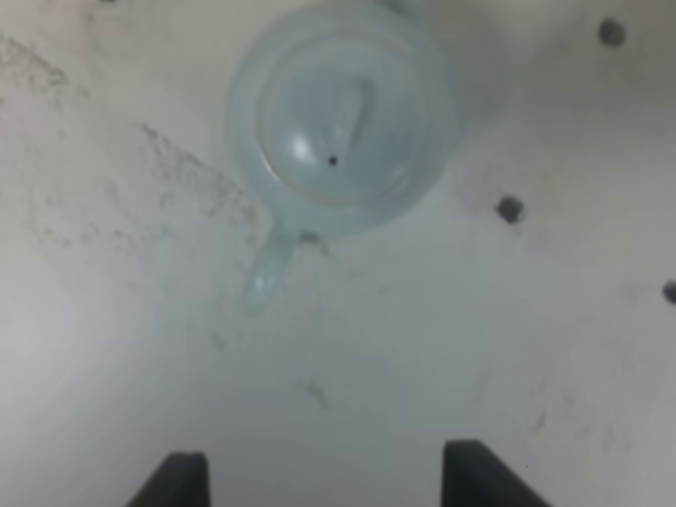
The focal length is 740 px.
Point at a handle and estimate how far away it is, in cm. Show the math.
Location: (273, 256)
Edge pixels: (250, 313), (286, 229)
Apparent span = sqrt((286 - 250)^2 + (313 - 229)^2) = 91 px
Physical span: about 3.6 cm
Distance from the camera = focal length * physical span / apparent span = 740 * 3.6 / 91 = 29.3 cm
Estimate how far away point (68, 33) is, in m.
0.271
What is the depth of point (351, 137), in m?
0.202
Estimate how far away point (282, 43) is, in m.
0.206
